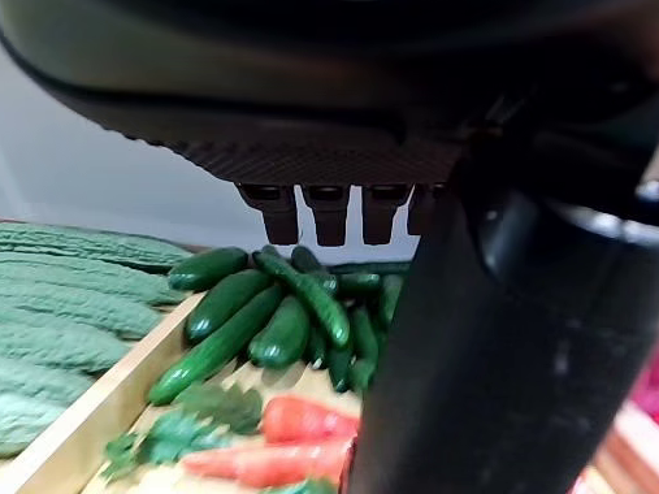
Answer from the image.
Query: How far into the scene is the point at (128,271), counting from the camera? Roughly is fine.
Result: 503 millimeters.
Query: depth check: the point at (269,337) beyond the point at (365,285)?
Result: No.
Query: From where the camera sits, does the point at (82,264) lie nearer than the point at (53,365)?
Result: No.
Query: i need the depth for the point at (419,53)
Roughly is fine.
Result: 46 millimeters.
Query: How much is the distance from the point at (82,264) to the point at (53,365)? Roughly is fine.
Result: 209 millimeters.
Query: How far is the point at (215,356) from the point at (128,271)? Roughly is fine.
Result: 215 millimeters.
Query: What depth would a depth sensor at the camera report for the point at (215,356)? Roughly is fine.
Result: 358 millimeters.
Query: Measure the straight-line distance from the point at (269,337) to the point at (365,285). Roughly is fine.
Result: 161 millimeters.
